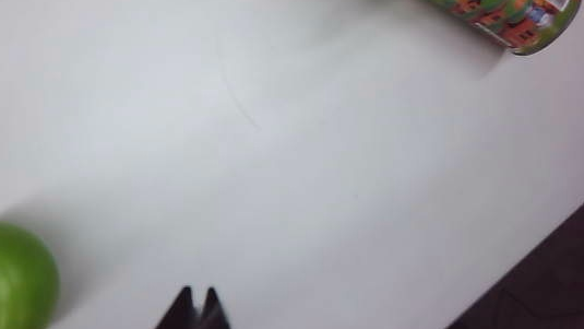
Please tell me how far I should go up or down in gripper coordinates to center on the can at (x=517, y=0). Shift 2.8cm down.
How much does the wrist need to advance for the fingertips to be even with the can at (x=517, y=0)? The can at (x=517, y=0) is 29.2cm ahead.
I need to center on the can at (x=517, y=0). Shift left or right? Right!
